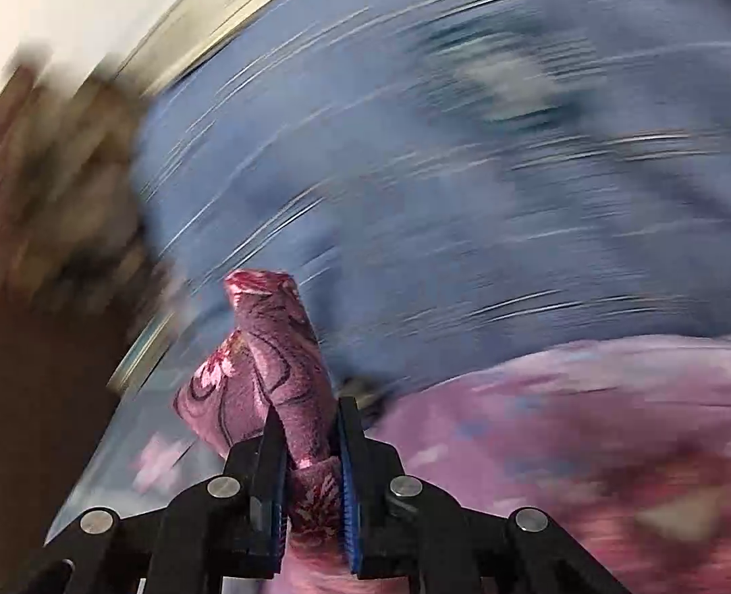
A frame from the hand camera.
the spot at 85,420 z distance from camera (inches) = 21.1
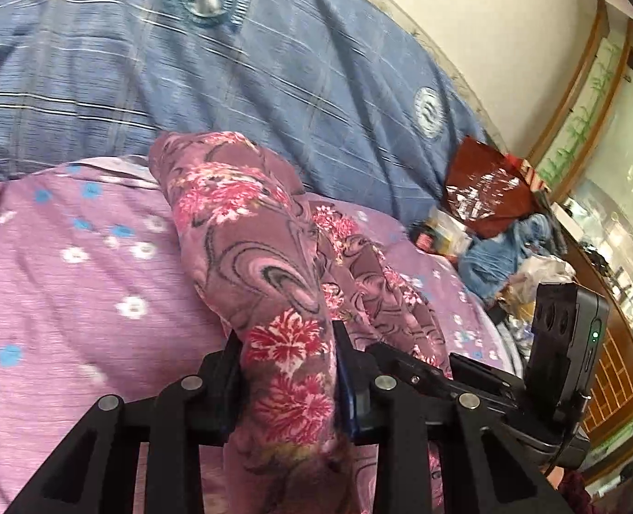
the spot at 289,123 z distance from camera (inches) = 15.5
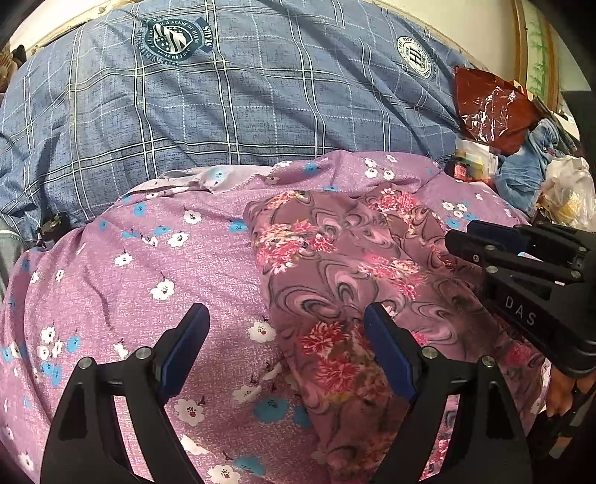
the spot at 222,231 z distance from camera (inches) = 9.8
